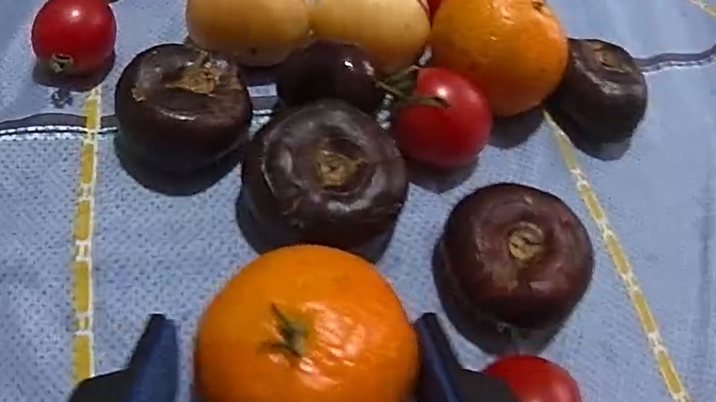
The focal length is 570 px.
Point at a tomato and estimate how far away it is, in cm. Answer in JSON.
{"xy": [439, 128], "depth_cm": 15.3}
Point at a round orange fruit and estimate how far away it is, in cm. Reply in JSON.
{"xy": [306, 345], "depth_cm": 9.6}
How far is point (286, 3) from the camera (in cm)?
17.2
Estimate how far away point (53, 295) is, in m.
0.136
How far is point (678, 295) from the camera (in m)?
0.145
